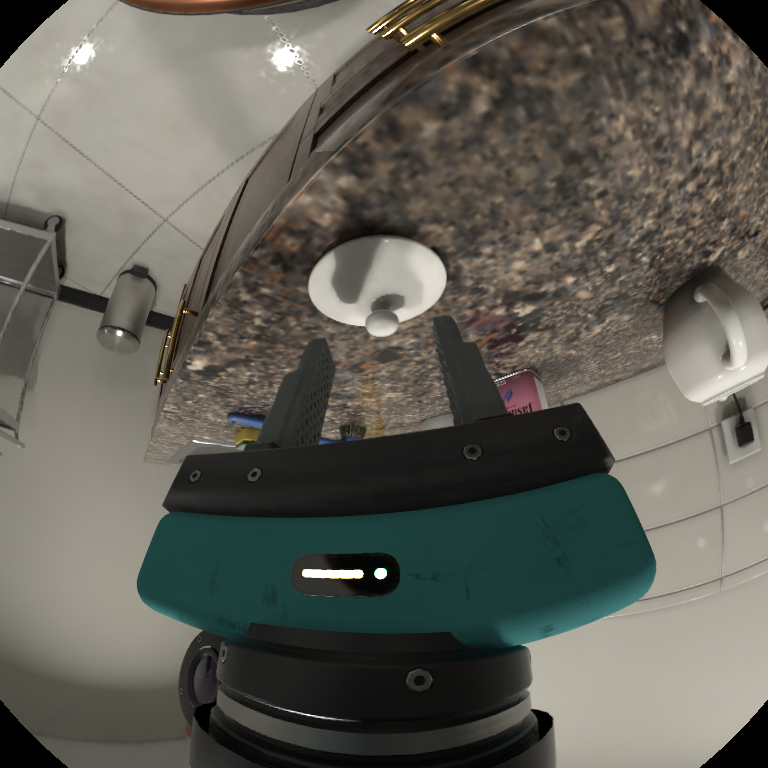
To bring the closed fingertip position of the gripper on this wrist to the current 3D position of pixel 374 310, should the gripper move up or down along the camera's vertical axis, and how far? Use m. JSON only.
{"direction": "up", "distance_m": 0.022}

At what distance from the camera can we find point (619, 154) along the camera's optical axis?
86mm

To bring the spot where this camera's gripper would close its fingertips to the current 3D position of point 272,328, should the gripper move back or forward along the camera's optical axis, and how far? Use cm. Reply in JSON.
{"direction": "forward", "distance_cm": 7.1}

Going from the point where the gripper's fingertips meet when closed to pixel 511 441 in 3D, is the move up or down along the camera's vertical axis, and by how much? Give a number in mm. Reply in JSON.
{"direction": "down", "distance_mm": 33}

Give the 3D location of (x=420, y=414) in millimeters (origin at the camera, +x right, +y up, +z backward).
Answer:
(63, -53, -516)

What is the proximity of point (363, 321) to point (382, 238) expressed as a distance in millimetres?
65

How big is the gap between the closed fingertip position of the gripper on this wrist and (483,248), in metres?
0.088

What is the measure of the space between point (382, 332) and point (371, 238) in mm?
54

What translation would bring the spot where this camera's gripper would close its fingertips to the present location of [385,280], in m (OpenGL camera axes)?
(0.002, 0.036, -0.005)

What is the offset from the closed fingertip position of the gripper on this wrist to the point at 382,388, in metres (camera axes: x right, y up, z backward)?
(-0.001, -0.026, -0.223)

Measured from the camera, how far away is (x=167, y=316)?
4.780 feet

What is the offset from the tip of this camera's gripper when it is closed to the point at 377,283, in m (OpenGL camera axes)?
(-0.002, 0.035, -0.007)

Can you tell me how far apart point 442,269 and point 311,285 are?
3.05 inches

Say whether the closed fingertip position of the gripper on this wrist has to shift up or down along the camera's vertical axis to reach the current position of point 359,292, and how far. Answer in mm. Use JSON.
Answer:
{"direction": "up", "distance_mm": 31}

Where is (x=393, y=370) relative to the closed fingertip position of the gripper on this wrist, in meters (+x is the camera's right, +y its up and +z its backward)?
(0.011, -0.006, -0.173)

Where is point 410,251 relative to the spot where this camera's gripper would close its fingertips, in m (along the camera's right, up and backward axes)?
(0.015, 0.049, 0.004)

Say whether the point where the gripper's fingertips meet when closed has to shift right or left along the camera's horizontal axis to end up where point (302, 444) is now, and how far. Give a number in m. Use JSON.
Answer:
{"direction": "left", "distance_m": 0.027}

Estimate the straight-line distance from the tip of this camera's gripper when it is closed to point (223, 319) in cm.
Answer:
13.2

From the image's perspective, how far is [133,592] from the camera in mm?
842

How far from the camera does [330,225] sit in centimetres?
13.9
